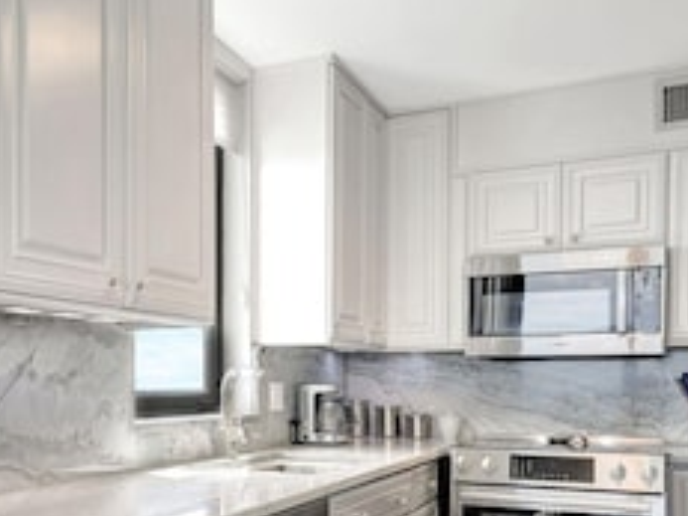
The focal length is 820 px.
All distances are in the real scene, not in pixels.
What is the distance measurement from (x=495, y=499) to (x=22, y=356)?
211cm

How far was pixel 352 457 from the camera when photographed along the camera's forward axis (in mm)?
3146

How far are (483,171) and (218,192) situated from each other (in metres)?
1.31

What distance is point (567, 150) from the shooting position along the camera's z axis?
13.1 feet

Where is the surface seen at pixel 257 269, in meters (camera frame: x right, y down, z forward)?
(-0.39, 0.06, 3.48)

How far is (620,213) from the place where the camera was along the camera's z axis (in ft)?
12.8

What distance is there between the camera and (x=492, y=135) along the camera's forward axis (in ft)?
13.5

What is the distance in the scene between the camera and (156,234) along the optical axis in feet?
6.99

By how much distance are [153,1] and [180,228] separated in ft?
1.92

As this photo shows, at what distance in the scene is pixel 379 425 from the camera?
161 inches

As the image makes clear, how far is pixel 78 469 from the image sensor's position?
2200 mm

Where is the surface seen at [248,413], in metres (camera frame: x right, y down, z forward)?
(-0.40, 0.63, 3.24)

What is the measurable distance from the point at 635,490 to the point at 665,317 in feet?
2.70

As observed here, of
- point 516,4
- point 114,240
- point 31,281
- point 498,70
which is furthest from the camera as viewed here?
point 498,70

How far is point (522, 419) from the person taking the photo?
4.12 m

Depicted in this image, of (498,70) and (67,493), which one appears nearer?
(67,493)

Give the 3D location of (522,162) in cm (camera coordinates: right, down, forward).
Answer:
(77, -41, 406)

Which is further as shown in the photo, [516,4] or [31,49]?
[516,4]

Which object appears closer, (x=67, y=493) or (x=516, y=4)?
(x=67, y=493)

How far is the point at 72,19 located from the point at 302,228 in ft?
5.67

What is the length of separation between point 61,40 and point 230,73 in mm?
1705

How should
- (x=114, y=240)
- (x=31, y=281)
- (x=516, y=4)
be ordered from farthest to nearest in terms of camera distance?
(x=516, y=4)
(x=114, y=240)
(x=31, y=281)

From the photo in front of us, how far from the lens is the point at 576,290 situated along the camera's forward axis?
3821 mm
